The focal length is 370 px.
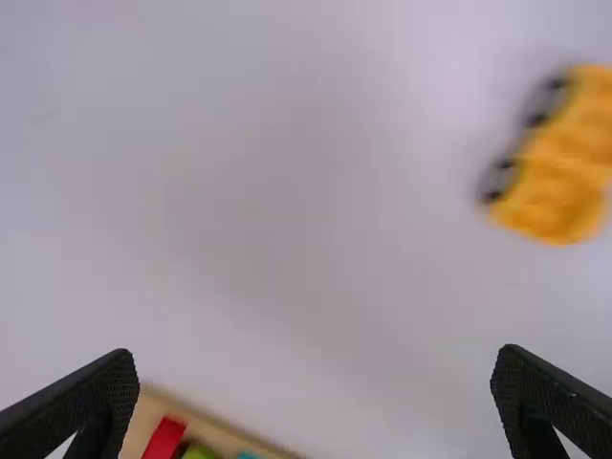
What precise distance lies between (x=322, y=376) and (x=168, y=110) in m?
0.244

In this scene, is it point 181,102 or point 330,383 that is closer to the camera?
point 181,102

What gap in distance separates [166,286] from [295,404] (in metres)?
0.156

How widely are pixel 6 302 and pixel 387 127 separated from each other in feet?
1.263

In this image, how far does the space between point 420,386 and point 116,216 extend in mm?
285

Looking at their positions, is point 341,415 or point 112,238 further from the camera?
point 341,415

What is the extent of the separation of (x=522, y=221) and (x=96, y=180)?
0.310 meters

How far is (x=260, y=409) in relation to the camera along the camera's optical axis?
0.348 metres

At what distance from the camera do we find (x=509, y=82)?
0.218m

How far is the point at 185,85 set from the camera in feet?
0.823

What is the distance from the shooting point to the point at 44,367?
0.378 metres

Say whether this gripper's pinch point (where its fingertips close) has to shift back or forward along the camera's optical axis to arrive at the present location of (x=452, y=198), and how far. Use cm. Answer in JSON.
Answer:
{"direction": "forward", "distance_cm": 15.4}

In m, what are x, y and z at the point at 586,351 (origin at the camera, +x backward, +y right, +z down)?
(-0.273, 0.201, 0.088)

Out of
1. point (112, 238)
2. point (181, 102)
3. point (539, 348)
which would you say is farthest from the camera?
point (112, 238)

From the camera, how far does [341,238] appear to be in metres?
0.272

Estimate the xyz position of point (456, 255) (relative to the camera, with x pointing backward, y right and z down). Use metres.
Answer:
(-0.263, 0.100, 0.016)

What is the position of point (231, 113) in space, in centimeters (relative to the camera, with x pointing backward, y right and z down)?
(-25.2, -5.6, -8.1)

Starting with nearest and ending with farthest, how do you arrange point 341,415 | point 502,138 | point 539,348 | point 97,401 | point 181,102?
point 97,401 → point 502,138 → point 181,102 → point 539,348 → point 341,415

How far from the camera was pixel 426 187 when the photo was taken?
0.249 meters

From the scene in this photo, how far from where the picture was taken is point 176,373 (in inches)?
13.75

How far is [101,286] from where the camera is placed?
0.326 m

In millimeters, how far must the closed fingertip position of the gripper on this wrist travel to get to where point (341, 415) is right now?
274

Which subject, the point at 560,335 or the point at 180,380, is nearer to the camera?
the point at 560,335

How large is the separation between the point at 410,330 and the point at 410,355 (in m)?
0.024

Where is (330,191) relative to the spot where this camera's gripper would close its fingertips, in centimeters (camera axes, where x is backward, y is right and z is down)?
(-16.6, 1.1, -6.3)

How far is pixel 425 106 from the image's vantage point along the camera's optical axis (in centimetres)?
23.1

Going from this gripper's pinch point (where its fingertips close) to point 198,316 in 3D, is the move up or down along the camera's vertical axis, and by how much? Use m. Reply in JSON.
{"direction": "down", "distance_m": 0.037}
